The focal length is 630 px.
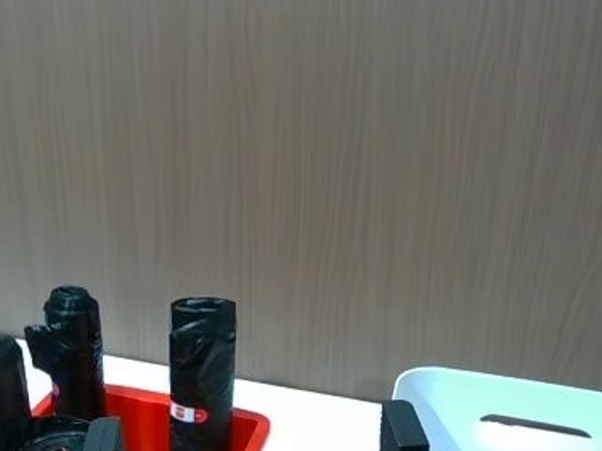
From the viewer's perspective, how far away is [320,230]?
587 mm

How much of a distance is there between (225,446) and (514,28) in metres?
0.382

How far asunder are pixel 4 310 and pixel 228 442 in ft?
1.274

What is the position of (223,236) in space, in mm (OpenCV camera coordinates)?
(-75, 11, 611)

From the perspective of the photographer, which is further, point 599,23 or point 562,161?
point 562,161

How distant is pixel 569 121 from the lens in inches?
20.29

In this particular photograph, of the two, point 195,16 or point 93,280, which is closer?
point 195,16

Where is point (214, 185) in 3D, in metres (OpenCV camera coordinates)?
(-0.083, -0.038, 0.597)

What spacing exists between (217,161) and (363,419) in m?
0.278

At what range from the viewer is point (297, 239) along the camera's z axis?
1.953 feet

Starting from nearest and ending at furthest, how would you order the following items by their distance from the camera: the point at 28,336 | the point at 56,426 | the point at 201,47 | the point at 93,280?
the point at 56,426, the point at 28,336, the point at 201,47, the point at 93,280

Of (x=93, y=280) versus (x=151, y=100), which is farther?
(x=93, y=280)

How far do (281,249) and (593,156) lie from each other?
0.891 ft

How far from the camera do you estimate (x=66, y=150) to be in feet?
2.038

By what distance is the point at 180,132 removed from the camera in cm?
58.9

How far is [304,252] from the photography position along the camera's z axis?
597mm

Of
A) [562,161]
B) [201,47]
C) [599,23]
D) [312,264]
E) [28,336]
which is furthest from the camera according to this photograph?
[312,264]

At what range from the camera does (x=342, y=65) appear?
1.772 feet

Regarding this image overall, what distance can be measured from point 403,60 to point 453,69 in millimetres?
40

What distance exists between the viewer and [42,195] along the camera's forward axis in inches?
25.29

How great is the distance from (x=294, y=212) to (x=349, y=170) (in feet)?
0.211

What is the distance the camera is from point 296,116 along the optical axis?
56.1 centimetres

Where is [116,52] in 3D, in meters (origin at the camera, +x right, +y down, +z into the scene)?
(-0.173, -0.163, 0.580)
